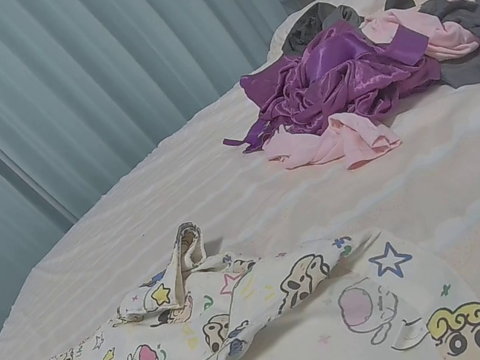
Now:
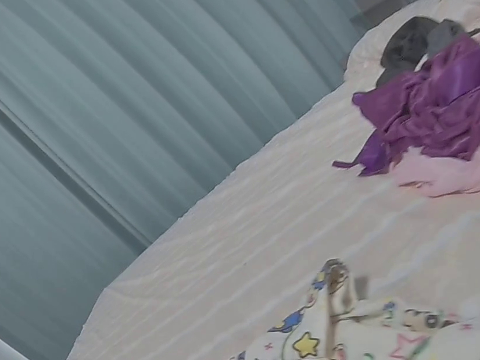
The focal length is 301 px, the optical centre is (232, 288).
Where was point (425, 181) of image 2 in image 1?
[286, 155]
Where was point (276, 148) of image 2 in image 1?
[193, 126]
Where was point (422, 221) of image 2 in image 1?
[275, 190]
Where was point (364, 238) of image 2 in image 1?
[230, 206]
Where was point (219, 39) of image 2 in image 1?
[147, 18]
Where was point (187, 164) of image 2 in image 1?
[113, 142]
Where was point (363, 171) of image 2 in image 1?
[247, 148]
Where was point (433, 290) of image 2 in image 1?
[266, 245]
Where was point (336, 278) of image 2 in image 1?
[189, 238]
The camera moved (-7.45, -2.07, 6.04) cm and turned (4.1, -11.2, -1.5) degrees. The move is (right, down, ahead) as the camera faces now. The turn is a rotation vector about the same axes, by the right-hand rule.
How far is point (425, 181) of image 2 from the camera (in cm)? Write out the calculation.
Match in image 1: (286, 155)
Lens distortion: too large to triangulate
Depth by eye: about 29.0 cm
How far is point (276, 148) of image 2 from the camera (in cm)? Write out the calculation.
Match in image 1: (193, 126)
Lens distortion: too large to triangulate
Depth by eye: about 93.8 cm
